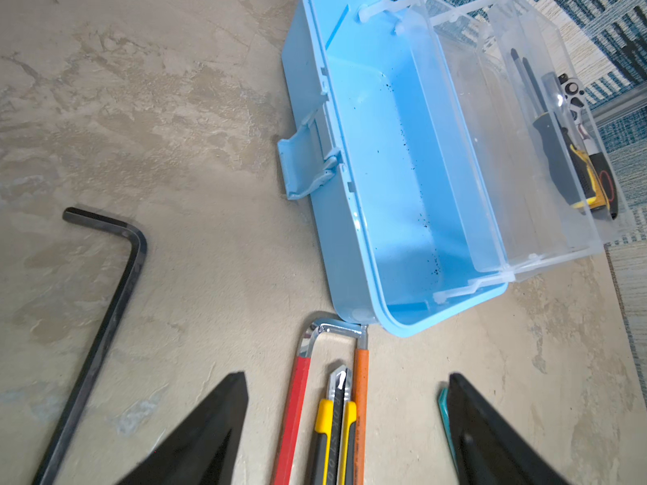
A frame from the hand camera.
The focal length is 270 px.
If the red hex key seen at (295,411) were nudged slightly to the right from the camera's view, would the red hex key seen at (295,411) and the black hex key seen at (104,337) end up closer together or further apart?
further apart
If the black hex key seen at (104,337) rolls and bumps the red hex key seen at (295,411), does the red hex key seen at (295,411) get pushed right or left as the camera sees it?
right
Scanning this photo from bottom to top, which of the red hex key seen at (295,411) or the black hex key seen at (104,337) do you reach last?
the black hex key
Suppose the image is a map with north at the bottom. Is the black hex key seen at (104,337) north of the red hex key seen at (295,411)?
no
